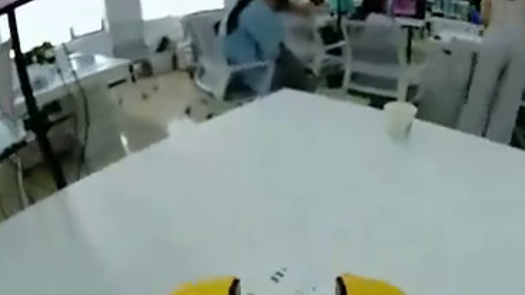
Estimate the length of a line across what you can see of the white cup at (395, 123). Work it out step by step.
Physical size ≈ 8.8 cm
Opposite edges: (391, 138), (403, 101)
Size in the image = √((403 - 391)² + (138 - 101)²) = 39 px
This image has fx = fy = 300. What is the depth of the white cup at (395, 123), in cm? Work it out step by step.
Depth = focal length · physical size / size in the image = 300 · 8.8 / 39 = 67.7 cm
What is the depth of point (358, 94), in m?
2.105
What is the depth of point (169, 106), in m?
3.134
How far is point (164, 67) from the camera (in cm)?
438.5
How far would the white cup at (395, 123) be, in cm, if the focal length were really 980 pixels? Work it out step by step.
Depth = focal length · physical size / size in the image = 980 · 8.8 / 39 = 221.1 cm
